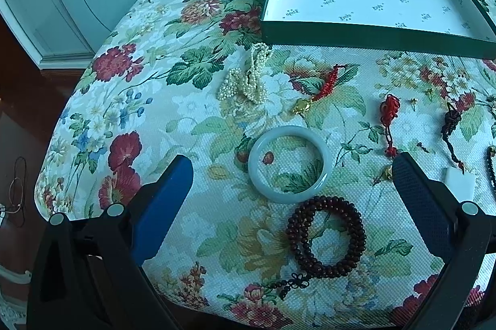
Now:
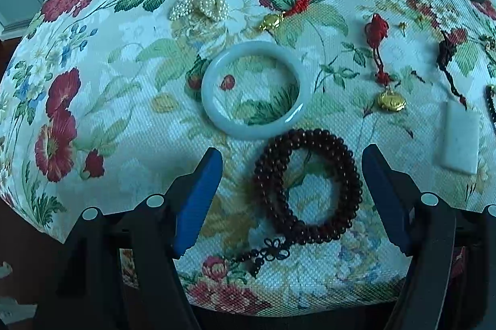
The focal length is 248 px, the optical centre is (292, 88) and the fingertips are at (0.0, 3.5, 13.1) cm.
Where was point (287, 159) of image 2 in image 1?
[312, 218]
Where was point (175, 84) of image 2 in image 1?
[226, 157]
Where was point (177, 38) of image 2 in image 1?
[225, 117]
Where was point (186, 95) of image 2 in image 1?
[235, 166]
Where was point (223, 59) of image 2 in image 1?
[264, 139]
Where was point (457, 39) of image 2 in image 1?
[464, 105]
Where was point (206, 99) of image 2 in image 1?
[252, 170]
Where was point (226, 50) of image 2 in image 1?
[266, 131]
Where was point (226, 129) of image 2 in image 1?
[267, 194]
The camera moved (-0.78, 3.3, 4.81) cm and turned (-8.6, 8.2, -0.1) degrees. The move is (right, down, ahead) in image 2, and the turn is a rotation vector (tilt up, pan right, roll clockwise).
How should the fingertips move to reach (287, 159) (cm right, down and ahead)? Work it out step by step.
Match in image 1: (312, 218)
Lens distortion: too large to triangulate
Depth ≈ 13.5 cm
Right of the camera = (x - centre x) × depth / focal length = (287 - 292) × 13.5 / 248 = -0.3 cm
Down from the camera = (y - centre y) × depth / focal length = (159 - 88) × 13.5 / 248 = 3.9 cm
Offset = (right, down, depth) - fingertips = (-0.3, 3.9, 13.5) - (0.0, 3.5, 13.1) = (-0.3, 0.4, 0.4) cm
Is that point where the fingertips would close? yes
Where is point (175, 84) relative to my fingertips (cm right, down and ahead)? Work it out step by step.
Match in image 1: (226, 157)
Lens distortion: too large to triangulate
Depth ≈ 15.8 cm
Right of the camera ≈ -8.1 cm
Down from the camera ≈ -0.3 cm
Offset = (right, down, depth) - fingertips = (-8.1, -0.3, 15.8) - (0.0, 3.5, 13.1) = (-8.1, -3.8, 2.7) cm
Is that point where the fingertips would close? no
